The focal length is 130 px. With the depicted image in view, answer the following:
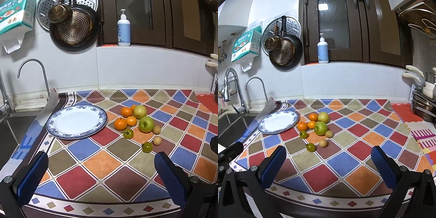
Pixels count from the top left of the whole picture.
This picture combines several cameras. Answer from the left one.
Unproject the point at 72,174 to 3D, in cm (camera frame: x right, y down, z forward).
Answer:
(-8.2, 14.9, 25.5)

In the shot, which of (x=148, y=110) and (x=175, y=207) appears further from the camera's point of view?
(x=148, y=110)

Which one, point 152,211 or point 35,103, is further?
point 35,103

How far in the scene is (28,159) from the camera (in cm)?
28.7

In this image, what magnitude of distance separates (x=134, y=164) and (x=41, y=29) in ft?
2.161

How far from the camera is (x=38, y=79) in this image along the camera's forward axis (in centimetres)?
57.9

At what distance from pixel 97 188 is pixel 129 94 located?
0.464 metres

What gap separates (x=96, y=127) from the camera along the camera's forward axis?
15.89 inches

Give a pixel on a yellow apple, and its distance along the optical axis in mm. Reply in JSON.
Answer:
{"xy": [139, 111], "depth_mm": 438}

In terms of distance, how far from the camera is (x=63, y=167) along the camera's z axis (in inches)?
10.73

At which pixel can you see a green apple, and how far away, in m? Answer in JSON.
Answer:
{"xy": [146, 124], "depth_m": 0.369}

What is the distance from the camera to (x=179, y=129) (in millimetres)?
395

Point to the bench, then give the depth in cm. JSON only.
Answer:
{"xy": [98, 172], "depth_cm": 26.4}

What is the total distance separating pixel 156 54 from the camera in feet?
1.815

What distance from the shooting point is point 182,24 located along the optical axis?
20.62 inches

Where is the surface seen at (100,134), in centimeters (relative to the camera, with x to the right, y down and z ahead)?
(-2.5, 7.9, 38.5)

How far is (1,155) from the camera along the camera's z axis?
30.8cm

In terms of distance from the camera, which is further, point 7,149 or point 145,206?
point 7,149

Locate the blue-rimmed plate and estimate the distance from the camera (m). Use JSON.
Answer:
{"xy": [78, 121], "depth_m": 0.451}

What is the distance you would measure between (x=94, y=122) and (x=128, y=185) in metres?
0.255

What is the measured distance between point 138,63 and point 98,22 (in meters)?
0.268
